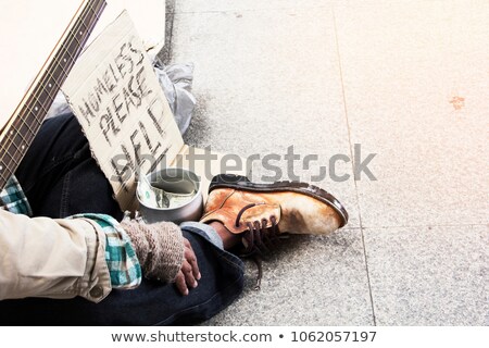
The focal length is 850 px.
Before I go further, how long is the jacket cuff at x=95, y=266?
roughly 0.13 m
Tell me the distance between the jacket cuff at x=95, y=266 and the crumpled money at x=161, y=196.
roughly 0.41 m
